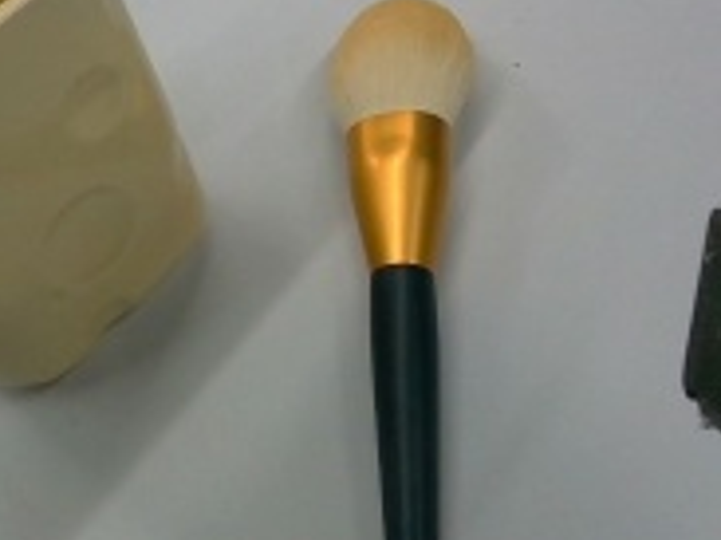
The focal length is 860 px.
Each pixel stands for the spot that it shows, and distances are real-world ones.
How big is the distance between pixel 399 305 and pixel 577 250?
55mm

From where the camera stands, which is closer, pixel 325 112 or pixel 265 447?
pixel 265 447

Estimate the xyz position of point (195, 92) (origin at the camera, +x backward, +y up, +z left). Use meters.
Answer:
(-0.282, 0.060, 0.056)

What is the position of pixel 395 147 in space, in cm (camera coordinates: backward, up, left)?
(-23.2, 3.3, -0.9)

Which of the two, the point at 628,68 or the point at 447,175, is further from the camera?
the point at 628,68

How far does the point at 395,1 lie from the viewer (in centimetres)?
25.5

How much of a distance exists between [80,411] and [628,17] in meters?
0.21

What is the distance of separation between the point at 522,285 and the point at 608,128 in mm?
59

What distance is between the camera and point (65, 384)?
232 mm

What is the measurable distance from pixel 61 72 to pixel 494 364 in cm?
12.7

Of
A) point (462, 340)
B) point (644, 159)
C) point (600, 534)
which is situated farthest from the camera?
point (644, 159)

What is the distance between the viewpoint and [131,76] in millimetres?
186

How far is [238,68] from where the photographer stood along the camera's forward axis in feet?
0.94

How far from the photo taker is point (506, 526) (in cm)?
20.5

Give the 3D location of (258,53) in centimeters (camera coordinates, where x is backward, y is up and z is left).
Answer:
(-28.8, 7.5, 3.6)

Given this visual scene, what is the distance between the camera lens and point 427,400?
0.21 m

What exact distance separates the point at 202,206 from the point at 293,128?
4.4 centimetres

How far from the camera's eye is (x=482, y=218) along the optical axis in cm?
24.6

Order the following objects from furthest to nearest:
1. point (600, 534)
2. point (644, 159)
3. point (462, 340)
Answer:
point (644, 159), point (462, 340), point (600, 534)

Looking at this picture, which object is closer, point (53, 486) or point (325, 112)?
point (53, 486)

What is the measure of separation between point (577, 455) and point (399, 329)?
5.0 cm

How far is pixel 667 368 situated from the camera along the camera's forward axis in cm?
22.0

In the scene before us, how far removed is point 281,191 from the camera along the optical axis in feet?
0.84
